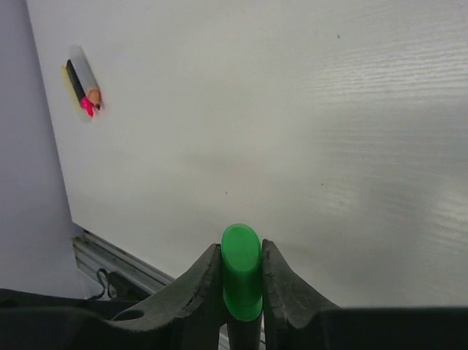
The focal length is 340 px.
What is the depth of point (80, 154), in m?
0.57
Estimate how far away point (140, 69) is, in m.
0.39
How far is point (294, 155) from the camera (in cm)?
26.1
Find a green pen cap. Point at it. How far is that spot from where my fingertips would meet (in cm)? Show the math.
Where the fingertips would meet: pixel (243, 249), depth ≈ 14.9 cm
Green pen cap: pixel (241, 247), depth ≈ 13.3 cm
Ahead = object depth - fingertip depth = 13.3 - 14.9 = -1.6 cm
Right of the fingertips ≈ 0.0 cm
Down from the fingertips ≈ -0.3 cm
Total distance = √(ahead² + right² + down²) = √((-1.6)² + 0.0² + (-0.3)²) = 1.6 cm
